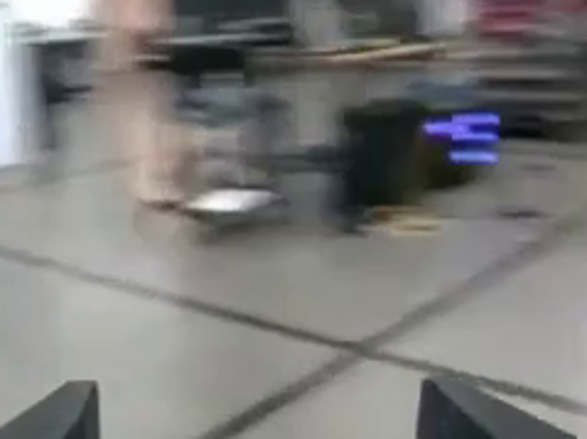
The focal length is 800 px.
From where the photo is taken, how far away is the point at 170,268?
3.360 m

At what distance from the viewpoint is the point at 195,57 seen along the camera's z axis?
11.633 ft

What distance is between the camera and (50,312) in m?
2.897

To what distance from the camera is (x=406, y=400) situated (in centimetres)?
220.4

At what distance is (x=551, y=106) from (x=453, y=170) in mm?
673

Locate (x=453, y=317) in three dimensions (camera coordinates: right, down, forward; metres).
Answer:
(0.511, 0.324, 2.663)

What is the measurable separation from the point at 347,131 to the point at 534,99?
113.8 cm

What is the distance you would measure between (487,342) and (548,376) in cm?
26.5

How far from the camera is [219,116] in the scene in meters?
4.008

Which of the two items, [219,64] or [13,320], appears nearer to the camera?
[13,320]

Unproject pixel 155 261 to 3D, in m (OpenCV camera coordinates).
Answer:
(-0.609, 0.185, 3.480)

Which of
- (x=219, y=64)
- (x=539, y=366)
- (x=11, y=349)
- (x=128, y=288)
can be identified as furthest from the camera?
(x=219, y=64)

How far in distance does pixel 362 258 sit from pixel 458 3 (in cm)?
155.6

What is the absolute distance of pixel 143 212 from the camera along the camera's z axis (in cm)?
423.3

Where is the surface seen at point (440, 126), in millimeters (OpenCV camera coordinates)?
(632, -401, 3656)

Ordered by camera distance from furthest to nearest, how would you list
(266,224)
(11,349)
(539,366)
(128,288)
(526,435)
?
(266,224) → (128,288) → (11,349) → (539,366) → (526,435)

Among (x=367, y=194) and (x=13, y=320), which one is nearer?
(x=13, y=320)

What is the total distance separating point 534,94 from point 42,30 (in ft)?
9.511

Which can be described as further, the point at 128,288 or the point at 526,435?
the point at 128,288

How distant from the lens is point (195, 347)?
257.9cm

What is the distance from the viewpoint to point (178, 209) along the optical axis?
3.876 metres

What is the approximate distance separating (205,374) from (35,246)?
5.572 ft

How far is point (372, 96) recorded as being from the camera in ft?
11.904
